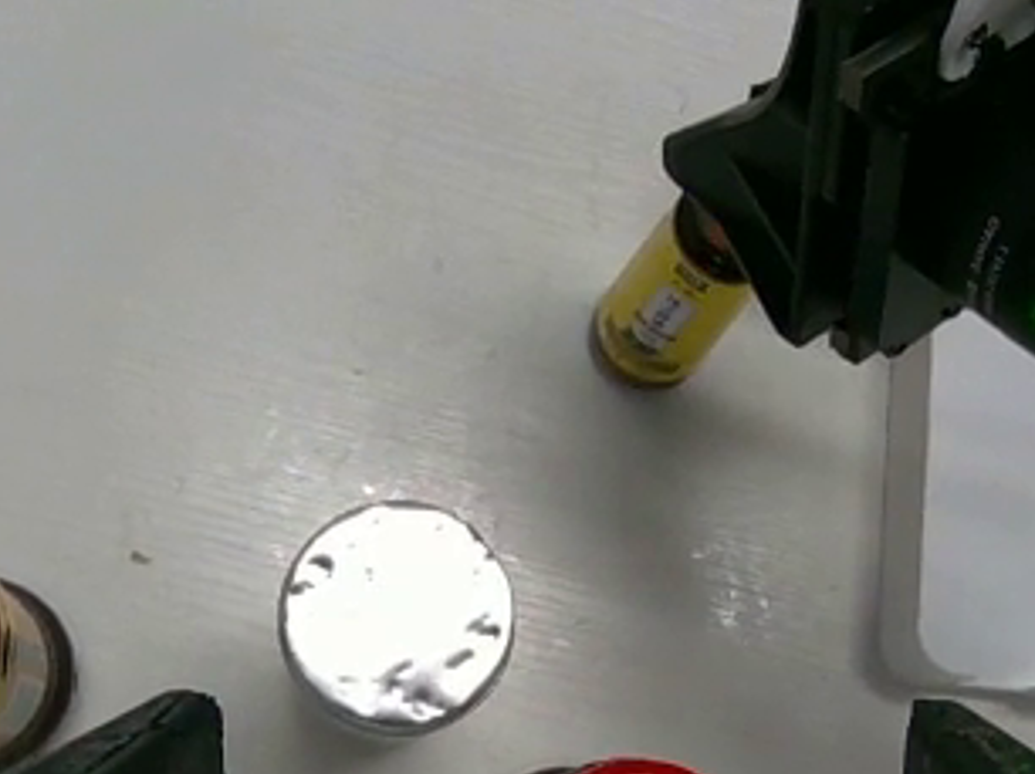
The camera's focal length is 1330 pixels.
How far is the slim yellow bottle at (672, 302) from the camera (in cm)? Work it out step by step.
Physical size ≈ 4.0 cm
Edge pixels: (625, 267), (719, 338)
Size in the image = sqrt((719 - 625)^2 + (338 - 267)^2) = 118 px
Distance from the camera = focal length * physical size / size in the image = 1330 * 4.0 / 118 = 45.1 cm
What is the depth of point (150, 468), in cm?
46.5
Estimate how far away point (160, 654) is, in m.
0.455
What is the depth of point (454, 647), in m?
0.328
